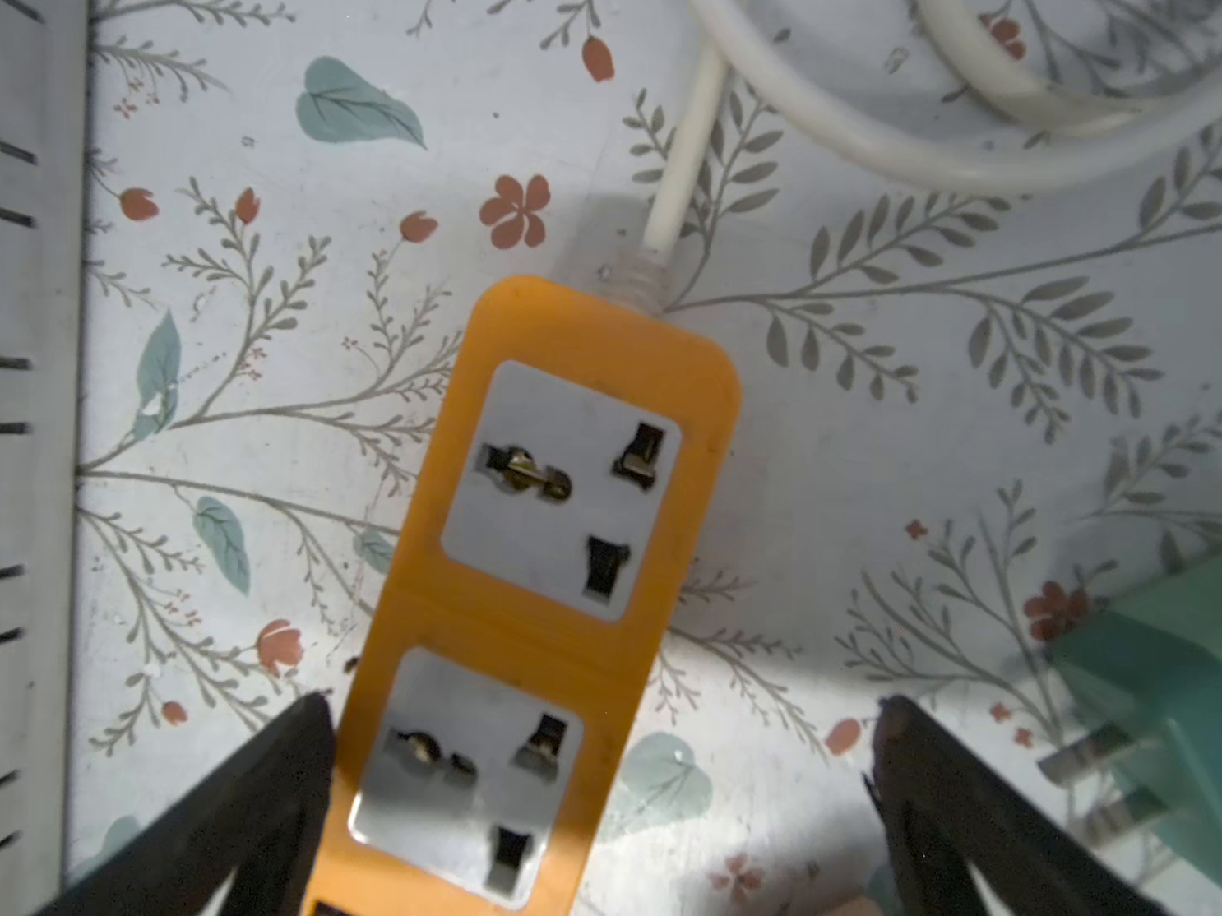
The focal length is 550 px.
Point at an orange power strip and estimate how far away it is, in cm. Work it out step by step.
Location: (516, 636)
Endpoints: (386, 584), (648, 669)
Size in the image = sqrt((648 - 386)**2 + (669 - 584)**2) = 275 px
Physical size ~ 4.8 cm
Depth = focal length * physical size / size in the image = 550 * 4.8 / 275 = 9.6 cm
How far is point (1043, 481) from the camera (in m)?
0.118
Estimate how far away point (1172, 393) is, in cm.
11.6
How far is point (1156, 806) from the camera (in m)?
0.106
